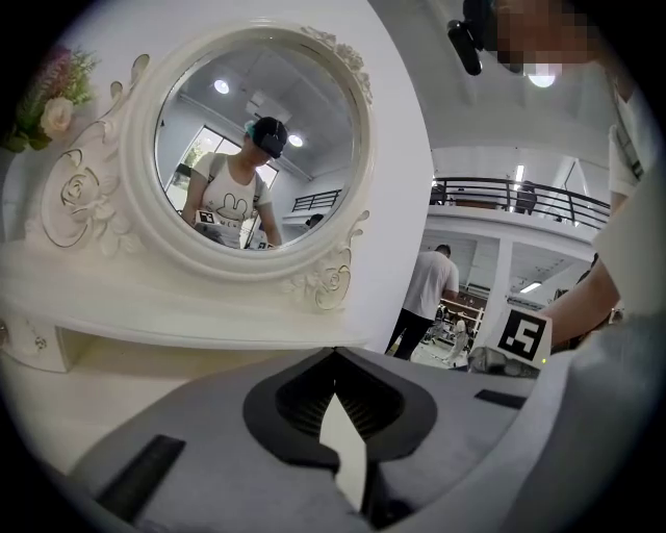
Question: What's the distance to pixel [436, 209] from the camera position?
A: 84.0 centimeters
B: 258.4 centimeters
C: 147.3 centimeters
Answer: B

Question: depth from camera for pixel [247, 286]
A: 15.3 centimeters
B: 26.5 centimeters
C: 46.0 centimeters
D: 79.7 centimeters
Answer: B

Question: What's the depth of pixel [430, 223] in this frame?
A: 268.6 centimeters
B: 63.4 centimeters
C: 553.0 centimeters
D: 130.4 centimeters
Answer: A

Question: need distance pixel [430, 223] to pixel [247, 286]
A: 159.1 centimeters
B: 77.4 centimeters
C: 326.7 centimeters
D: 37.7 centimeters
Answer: C

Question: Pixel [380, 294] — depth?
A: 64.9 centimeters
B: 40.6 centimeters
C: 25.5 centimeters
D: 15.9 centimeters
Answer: A

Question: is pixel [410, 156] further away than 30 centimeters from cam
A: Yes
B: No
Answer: A

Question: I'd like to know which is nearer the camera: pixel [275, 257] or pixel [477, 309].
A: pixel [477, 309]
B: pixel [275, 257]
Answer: B

